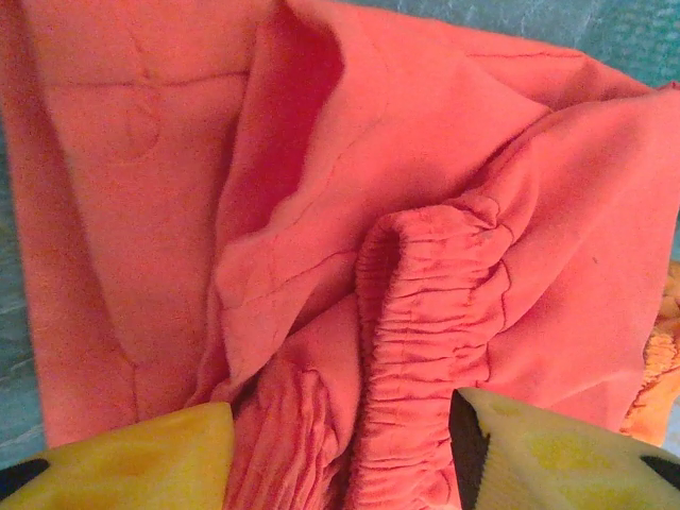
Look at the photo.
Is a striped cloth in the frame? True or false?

false

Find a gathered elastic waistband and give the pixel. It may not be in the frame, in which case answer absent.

(436, 318)

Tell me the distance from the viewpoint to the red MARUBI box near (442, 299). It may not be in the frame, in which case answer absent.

absent

